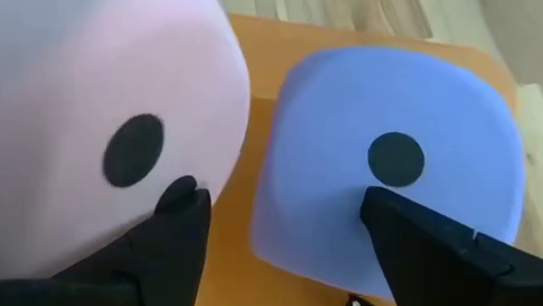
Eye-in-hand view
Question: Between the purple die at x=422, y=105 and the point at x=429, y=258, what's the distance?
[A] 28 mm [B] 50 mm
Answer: [B] 50 mm

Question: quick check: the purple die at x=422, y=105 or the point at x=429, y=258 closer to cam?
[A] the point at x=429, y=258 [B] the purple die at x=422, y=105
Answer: [A] the point at x=429, y=258

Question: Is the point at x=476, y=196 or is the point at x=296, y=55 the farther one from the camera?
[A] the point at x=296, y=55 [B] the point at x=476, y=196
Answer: [A] the point at x=296, y=55

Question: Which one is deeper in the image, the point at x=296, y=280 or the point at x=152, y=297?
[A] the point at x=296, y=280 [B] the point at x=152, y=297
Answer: [A] the point at x=296, y=280

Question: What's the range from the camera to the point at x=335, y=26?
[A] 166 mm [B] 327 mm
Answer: [A] 166 mm

